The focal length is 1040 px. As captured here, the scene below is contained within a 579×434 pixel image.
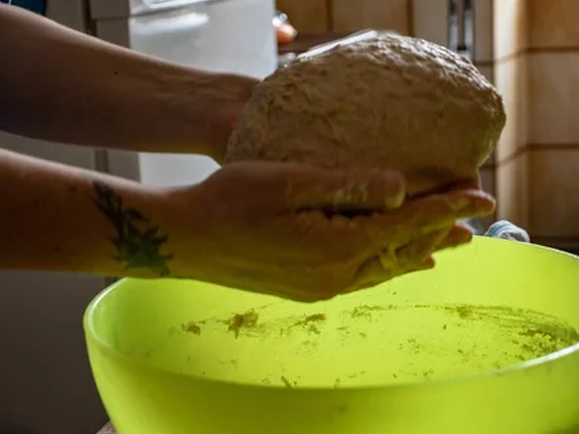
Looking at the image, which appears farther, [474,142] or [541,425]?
[474,142]

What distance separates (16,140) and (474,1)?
1.13 metres

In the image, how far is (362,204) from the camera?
53 centimetres

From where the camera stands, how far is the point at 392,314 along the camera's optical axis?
742 mm

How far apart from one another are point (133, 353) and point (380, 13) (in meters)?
1.74

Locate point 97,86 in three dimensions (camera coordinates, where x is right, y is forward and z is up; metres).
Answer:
(-0.15, 0.81, 0.10)

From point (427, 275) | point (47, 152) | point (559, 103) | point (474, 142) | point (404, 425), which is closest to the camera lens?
point (404, 425)

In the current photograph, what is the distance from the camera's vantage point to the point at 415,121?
0.59 m

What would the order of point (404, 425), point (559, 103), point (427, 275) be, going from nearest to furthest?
point (404, 425) < point (427, 275) < point (559, 103)

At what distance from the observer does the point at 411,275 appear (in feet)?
2.42

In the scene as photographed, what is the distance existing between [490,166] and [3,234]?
175cm

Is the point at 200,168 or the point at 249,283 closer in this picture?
the point at 249,283

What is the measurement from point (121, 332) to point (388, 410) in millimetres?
221

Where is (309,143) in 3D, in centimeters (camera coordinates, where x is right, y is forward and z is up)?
(1, 59, 4)

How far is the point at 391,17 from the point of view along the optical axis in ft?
7.46

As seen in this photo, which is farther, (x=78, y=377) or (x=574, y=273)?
(x=78, y=377)

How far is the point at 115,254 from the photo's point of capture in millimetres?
535

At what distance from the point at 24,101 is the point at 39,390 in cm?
71

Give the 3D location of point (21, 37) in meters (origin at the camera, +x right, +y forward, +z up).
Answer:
(-0.22, 0.85, 0.15)

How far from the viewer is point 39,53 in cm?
84

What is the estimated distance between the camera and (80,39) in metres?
0.84

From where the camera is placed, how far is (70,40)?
84 centimetres

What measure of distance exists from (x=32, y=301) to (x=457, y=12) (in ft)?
3.85
